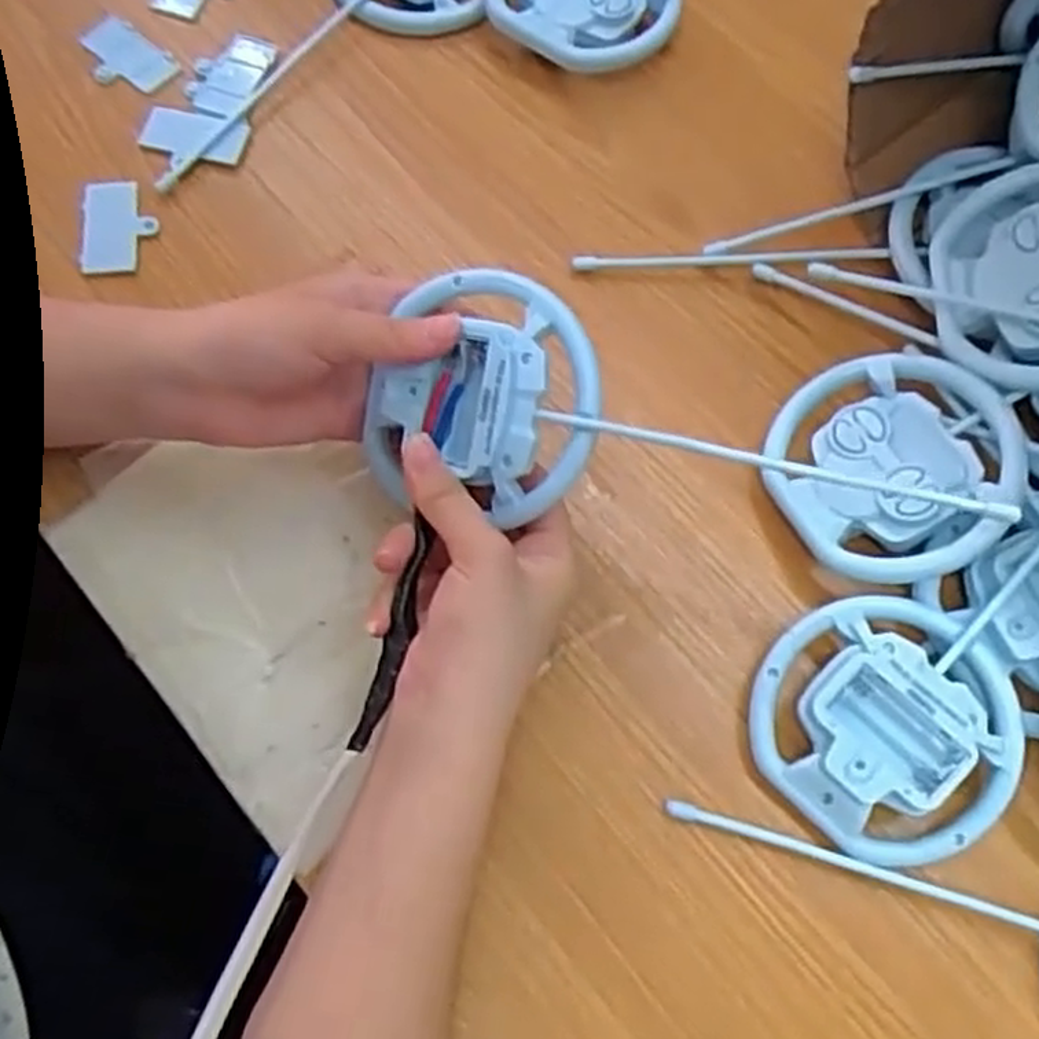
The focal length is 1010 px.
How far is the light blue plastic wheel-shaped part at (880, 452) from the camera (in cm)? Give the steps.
Edges: (761, 472), (1027, 472)
Actual span ≈ 11.3 cm
Apparent span = 1027 - 761 = 266 px
Distance from the camera = focal length × actual span / apparent span = 1010 × 11.3 / 266 = 42.9 cm
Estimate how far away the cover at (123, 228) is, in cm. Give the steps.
Edges: (120, 181), (119, 275)
Actual span ≈ 4.4 cm
Apparent span = √((120 - 119)² + (275 - 181)²) = 94 px
Distance from the camera = focal length × actual span / apparent span = 1010 × 4.4 / 94 = 47.3 cm
